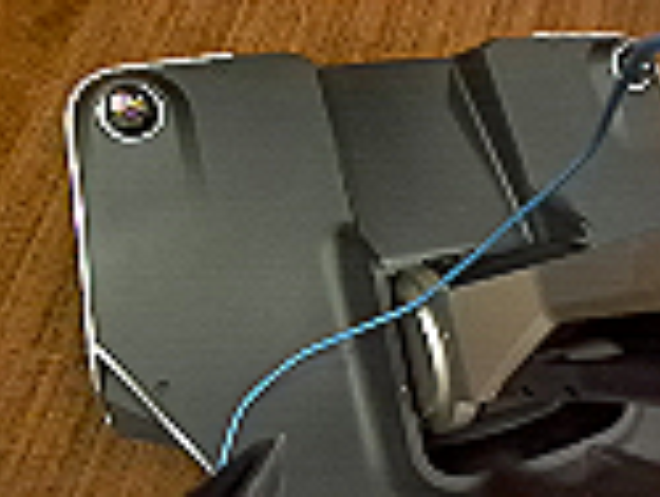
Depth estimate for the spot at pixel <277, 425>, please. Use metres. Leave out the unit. 0.363
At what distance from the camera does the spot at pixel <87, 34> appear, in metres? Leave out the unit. 0.709
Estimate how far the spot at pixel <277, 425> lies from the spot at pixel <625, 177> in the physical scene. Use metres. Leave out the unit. 0.437
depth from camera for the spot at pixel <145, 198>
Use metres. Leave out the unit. 0.407
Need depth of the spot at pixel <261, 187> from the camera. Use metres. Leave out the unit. 0.424
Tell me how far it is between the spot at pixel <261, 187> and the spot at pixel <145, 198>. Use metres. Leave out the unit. 0.096
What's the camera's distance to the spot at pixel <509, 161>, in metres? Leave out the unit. 0.493
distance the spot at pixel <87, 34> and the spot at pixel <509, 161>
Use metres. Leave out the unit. 0.622
